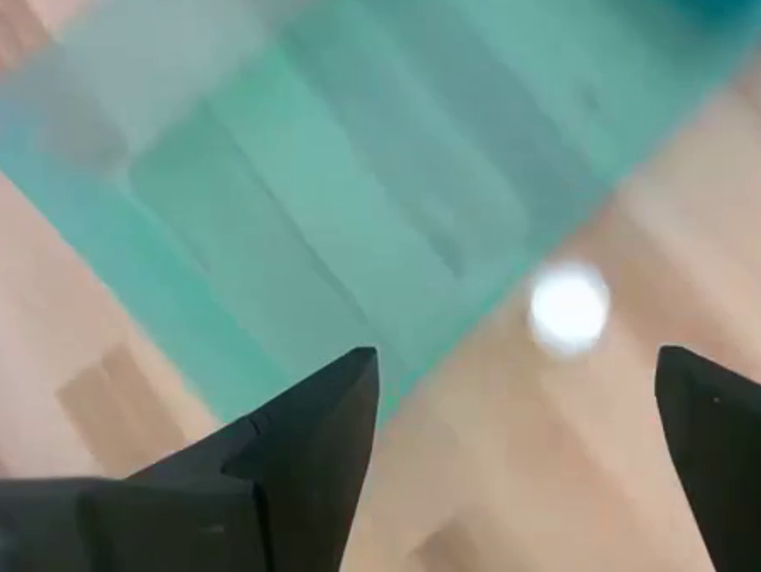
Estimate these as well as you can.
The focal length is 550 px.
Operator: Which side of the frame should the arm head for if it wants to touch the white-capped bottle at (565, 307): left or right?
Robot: right
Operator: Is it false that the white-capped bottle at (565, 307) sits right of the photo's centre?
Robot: no
